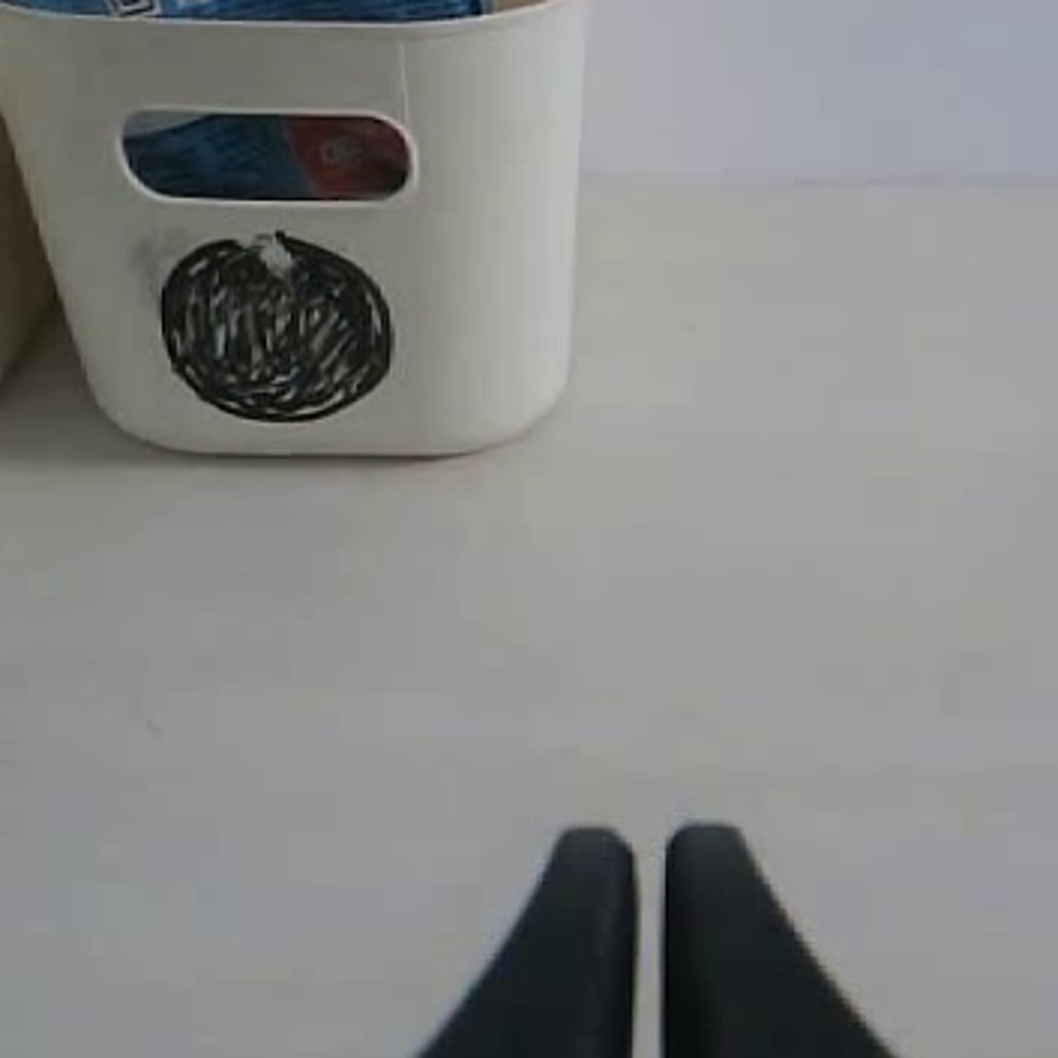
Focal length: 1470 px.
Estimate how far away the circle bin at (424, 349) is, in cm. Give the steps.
Real span ~ 15.6 cm
Edge pixels: (44, 233), (580, 147)
Span in the image = sqrt((580 - 44)**2 + (233 - 147)**2) = 543 px
Depth = focal length * real span / span in the image = 1470 * 15.6 / 543 = 42.2 cm
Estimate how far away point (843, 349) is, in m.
0.54
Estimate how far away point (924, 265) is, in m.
0.59
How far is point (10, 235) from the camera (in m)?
0.48
